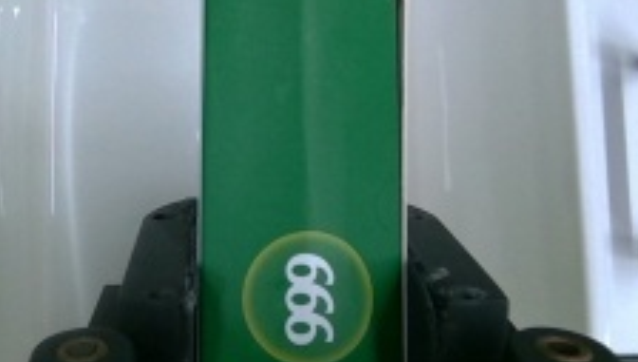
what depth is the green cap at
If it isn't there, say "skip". skip
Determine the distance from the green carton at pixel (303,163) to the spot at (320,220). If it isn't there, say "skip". 0.008 m
